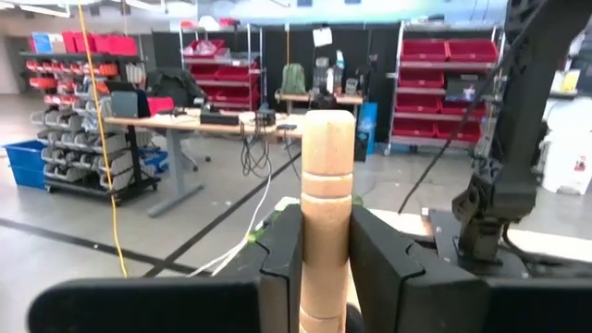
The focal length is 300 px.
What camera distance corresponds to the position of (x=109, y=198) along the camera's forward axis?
8.718 feet

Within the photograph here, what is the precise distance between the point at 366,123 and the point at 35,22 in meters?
6.338

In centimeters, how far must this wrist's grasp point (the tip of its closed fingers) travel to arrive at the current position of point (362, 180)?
317.4

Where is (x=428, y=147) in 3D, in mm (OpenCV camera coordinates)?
(1798, -299, 4127)

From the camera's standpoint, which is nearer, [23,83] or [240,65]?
[240,65]

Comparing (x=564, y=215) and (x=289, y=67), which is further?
(x=289, y=67)

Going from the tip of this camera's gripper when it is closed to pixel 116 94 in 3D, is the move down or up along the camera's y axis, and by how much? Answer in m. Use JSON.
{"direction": "up", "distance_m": 0.568}

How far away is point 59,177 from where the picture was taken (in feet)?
8.680

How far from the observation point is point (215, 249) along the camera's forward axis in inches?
79.27

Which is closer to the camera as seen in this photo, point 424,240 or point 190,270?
point 424,240

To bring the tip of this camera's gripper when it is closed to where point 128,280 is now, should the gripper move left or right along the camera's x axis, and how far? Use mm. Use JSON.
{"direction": "left", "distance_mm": 32}

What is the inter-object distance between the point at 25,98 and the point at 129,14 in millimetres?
2505

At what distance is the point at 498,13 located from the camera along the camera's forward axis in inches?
147.33

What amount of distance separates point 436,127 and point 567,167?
139.3cm

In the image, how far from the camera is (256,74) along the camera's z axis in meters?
4.468

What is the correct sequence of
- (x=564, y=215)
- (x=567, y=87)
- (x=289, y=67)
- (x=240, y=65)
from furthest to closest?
1. (x=240, y=65)
2. (x=289, y=67)
3. (x=567, y=87)
4. (x=564, y=215)

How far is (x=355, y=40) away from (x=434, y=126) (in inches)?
61.04

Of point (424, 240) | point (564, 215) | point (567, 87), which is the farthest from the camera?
point (567, 87)

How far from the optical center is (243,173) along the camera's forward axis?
11.130ft

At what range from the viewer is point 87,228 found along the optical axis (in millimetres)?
2200

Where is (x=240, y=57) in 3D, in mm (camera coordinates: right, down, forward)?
(-891, -1694, 4546)

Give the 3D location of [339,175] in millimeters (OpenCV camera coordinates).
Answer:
(13, 2, 98)

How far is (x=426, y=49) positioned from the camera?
3.728 metres

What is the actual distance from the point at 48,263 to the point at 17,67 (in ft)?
18.494

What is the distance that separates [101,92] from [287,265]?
2695mm

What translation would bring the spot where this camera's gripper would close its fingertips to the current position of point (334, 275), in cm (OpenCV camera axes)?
(0.2, 1.8, -0.6)

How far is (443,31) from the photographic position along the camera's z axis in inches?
148.68
